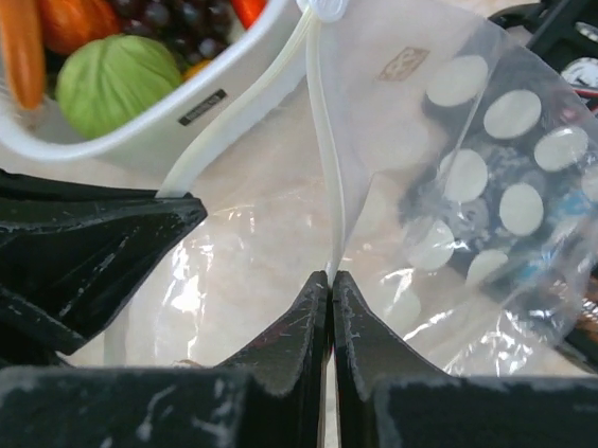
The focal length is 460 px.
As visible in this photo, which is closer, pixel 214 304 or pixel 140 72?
pixel 140 72

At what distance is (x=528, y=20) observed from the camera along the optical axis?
0.385m

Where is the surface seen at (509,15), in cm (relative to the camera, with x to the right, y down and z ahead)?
(19.8, -19.6, 40.8)

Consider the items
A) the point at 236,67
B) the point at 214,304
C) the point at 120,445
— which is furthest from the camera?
the point at 214,304

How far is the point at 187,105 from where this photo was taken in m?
0.372

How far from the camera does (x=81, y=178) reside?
0.528 meters

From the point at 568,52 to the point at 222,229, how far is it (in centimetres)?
35.9

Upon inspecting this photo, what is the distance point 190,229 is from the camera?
0.756 feet

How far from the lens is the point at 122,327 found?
1.573ft

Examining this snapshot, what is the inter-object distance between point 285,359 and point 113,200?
5.86 inches

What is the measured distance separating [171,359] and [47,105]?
0.252 meters

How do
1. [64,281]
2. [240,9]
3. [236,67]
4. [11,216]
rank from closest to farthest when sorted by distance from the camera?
[11,216]
[64,281]
[236,67]
[240,9]

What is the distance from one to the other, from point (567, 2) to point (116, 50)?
1.239ft

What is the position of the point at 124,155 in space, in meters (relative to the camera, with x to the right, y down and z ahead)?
(-0.141, -0.057, 0.389)

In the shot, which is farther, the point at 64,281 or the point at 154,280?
the point at 154,280

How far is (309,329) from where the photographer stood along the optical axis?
0.311 ft

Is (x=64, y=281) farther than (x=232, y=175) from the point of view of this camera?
No

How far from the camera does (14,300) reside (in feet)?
0.559

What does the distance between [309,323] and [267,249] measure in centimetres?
35.7

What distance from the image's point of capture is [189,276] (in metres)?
0.471

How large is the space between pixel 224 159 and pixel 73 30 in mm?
171

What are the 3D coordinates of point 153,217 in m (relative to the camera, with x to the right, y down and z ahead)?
(-0.064, -0.003, 0.211)

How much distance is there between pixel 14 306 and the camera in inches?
6.77
